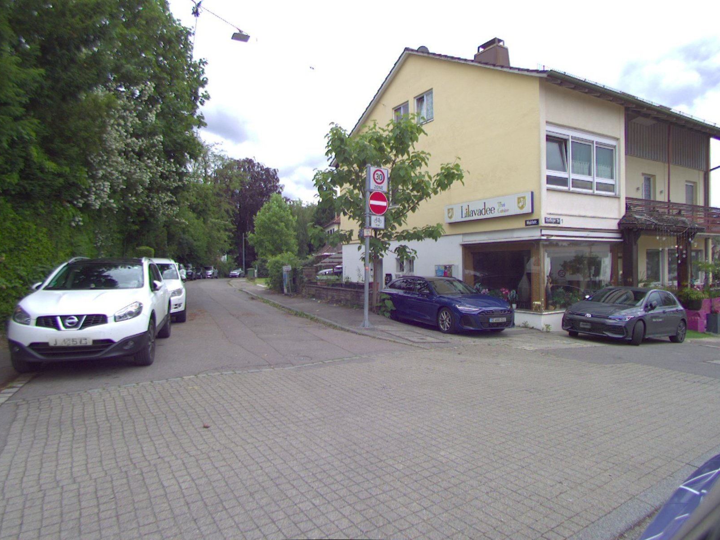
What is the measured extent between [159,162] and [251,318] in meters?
5.71

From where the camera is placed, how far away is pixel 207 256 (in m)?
56.6

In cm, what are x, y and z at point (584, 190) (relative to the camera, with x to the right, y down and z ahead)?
(694, -237, 1424)

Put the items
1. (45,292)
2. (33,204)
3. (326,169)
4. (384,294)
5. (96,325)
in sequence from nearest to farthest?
(96,325) → (45,292) → (33,204) → (326,169) → (384,294)

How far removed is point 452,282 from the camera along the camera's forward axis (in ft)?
45.5

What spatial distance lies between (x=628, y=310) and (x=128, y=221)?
14.3 meters

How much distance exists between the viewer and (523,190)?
13379mm

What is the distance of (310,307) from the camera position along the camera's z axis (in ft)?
49.5

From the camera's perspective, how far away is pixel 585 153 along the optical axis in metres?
14.9

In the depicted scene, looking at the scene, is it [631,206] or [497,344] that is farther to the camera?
[631,206]

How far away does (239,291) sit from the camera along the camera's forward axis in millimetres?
24582

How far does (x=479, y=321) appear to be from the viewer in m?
11.1

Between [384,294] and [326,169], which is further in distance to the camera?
[384,294]

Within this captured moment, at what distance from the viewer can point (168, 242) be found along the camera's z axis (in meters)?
40.1

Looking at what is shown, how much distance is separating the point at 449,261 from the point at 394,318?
3576 mm

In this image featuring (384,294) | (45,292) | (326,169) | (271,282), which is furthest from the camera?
(271,282)

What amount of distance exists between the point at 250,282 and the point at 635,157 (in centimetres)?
2370

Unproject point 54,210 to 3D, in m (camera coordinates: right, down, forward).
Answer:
(-6.61, -1.23, 9.29)

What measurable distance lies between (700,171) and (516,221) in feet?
45.9

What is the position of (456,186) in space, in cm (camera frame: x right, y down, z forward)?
(338, -283, 1587)

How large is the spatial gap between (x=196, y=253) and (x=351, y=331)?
42.8 meters

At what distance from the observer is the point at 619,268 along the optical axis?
51.4ft

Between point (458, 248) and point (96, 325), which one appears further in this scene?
point (458, 248)
